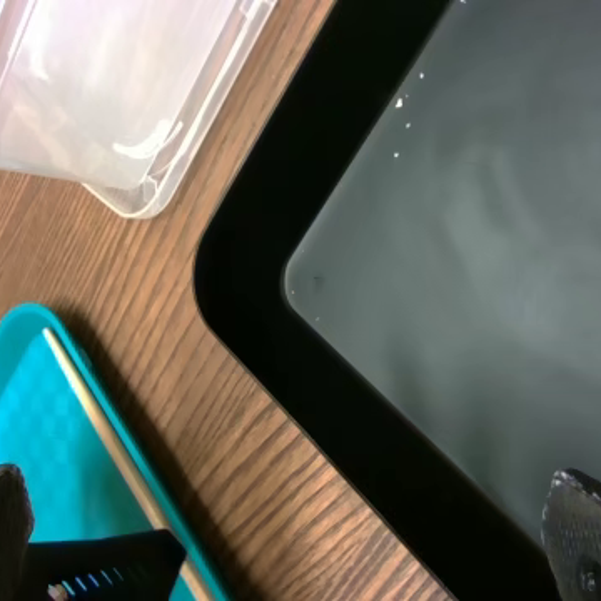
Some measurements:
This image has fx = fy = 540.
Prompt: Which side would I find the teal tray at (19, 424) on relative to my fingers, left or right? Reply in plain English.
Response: To line up with the teal tray at (19, 424), the gripper must shift left.

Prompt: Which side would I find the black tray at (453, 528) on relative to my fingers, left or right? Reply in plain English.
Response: To line up with the black tray at (453, 528), the gripper must shift right.

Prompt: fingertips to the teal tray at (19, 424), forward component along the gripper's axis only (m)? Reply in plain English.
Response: Along the gripper's pointing direction, the teal tray at (19, 424) lies ahead of the fingertips by 0.190 meters.

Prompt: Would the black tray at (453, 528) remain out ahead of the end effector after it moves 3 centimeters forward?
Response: yes

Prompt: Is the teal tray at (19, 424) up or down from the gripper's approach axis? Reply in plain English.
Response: In the end effector's frame, pointing straight at the teal tray at (19, 424) requires the gripper to move down.

